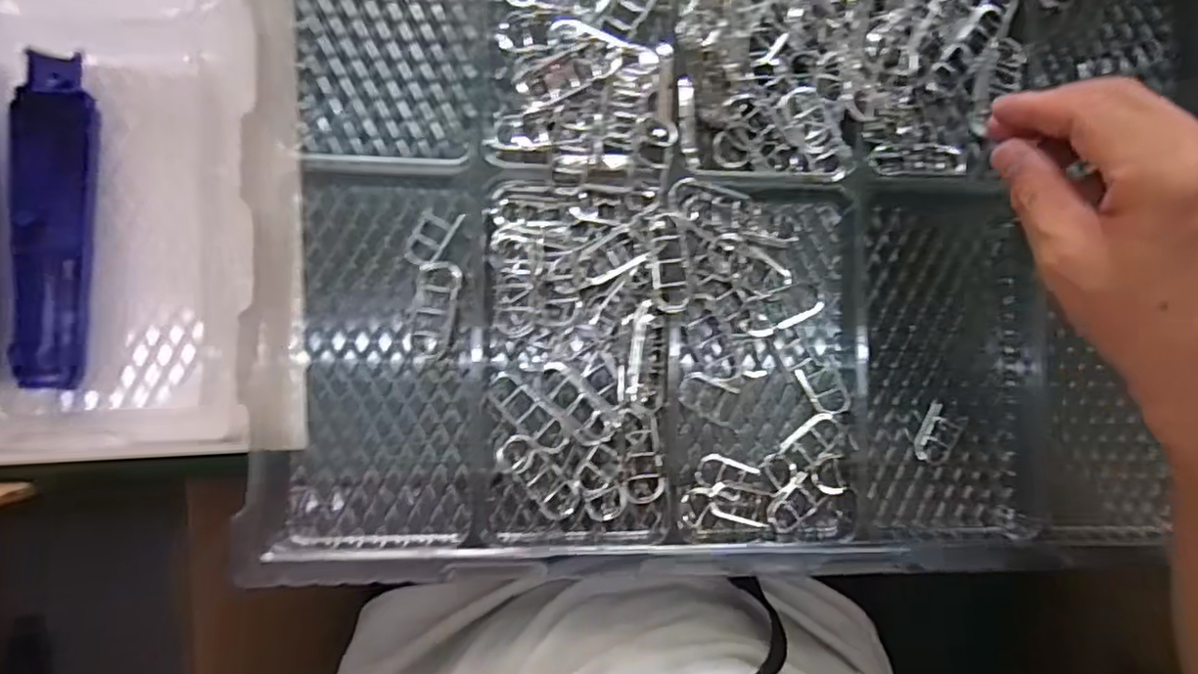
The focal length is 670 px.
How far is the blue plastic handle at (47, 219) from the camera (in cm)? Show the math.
Edges: (54, 55), (54, 390)
Physical span ≈ 16.7 cm
Span in the image = 390 - 55 = 335 px
Distance from the camera = focal length · physical span / span in the image = 670 · 16.7 / 335 = 33.4 cm
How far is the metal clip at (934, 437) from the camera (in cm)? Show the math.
Edges: (946, 407), (917, 461)
Physical span ≈ 3.6 cm
Span in the image = √((946 - 917)² + (461 - 407)²) = 61 px
Distance from the camera = focal length · physical span / span in the image = 670 · 3.6 / 61 = 39.5 cm
